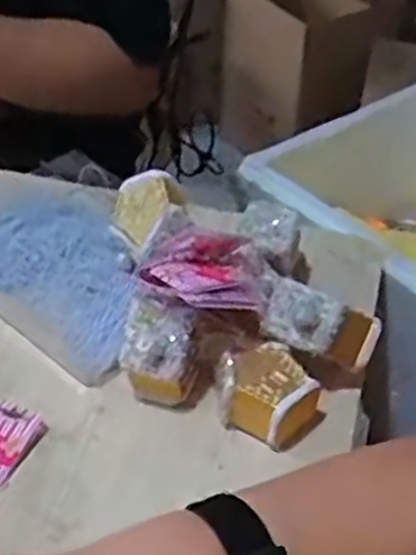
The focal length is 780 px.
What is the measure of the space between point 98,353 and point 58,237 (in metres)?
0.127

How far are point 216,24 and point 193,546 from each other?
5.973 feet

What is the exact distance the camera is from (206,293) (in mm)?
537

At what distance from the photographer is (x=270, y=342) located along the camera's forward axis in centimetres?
58.6

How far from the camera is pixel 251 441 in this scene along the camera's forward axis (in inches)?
22.48

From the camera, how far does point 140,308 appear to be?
56.3 cm

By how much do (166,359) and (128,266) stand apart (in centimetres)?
13.1

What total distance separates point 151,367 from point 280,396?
0.094 m

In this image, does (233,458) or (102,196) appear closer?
(233,458)

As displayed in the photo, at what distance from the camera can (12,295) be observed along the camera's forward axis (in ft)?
2.188

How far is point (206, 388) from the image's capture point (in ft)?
1.965

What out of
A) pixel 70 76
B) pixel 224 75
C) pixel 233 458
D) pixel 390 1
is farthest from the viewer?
pixel 390 1

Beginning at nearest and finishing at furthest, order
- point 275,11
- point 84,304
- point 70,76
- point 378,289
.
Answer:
point 84,304, point 378,289, point 70,76, point 275,11

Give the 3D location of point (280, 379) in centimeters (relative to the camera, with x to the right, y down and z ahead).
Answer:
(5.3, 7.4, 55.8)

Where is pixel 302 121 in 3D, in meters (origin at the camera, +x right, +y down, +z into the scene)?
(0.258, -0.415, 2.174)

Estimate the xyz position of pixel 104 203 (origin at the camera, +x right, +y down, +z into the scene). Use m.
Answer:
(-0.101, -0.070, 0.797)

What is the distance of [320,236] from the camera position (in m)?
0.764

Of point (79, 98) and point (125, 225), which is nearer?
point (125, 225)

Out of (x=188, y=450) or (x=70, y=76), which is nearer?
(x=188, y=450)

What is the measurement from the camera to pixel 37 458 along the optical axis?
1.814 feet

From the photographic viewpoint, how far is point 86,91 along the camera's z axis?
2.722 ft

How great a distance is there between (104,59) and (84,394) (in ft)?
1.172

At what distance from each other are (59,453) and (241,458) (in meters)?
0.132
